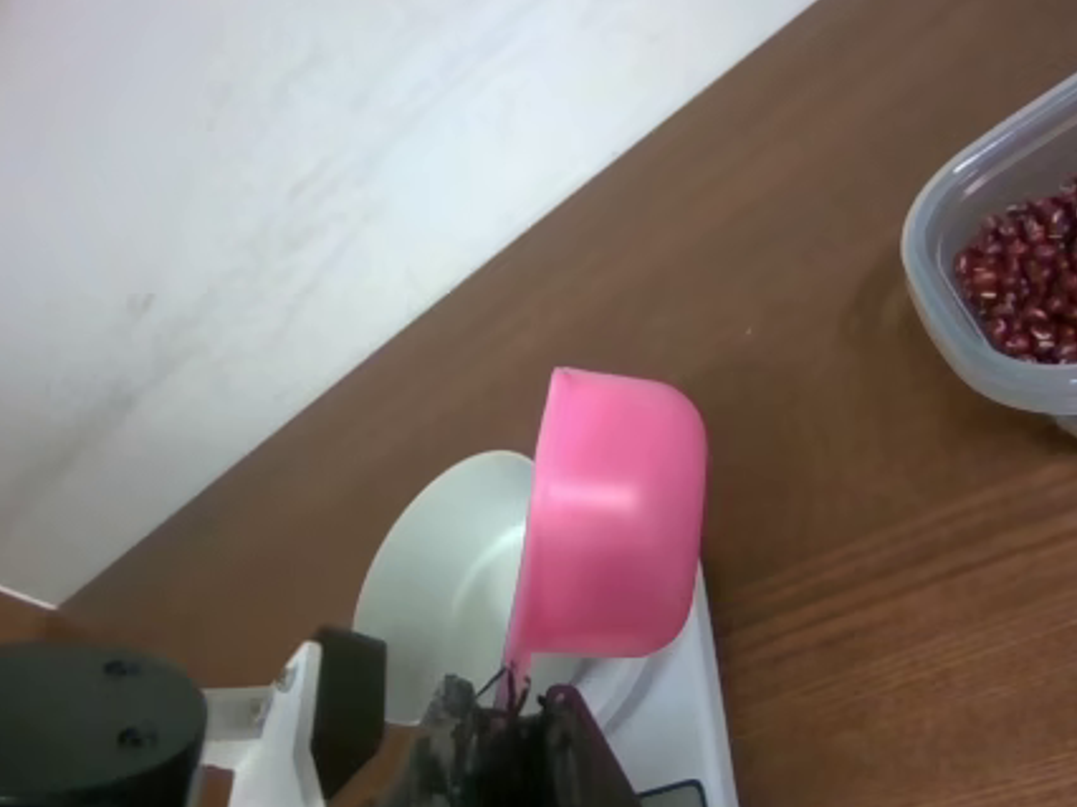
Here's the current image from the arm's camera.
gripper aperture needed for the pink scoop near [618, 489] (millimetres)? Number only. 23
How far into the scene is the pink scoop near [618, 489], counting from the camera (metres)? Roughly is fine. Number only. 0.10
